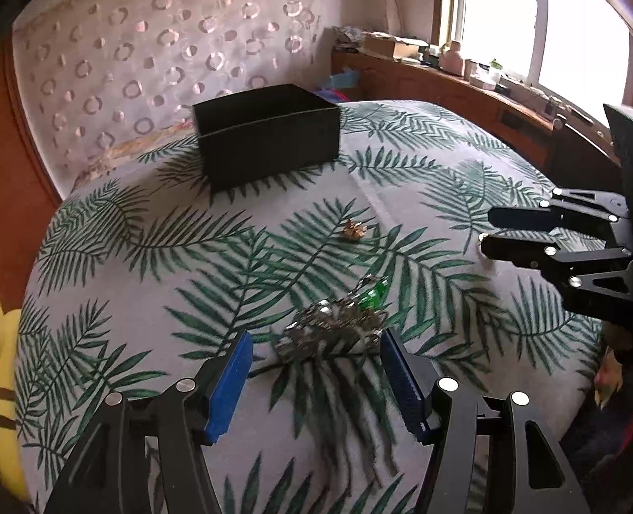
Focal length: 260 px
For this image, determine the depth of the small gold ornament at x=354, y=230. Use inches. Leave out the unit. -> 7.1
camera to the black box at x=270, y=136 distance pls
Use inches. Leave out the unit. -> 7.9
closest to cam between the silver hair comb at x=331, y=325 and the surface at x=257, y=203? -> silver hair comb at x=331, y=325
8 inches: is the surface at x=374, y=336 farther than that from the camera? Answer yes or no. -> no
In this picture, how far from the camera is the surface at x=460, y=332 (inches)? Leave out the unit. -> 5.3
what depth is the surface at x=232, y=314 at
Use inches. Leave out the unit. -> 5.7
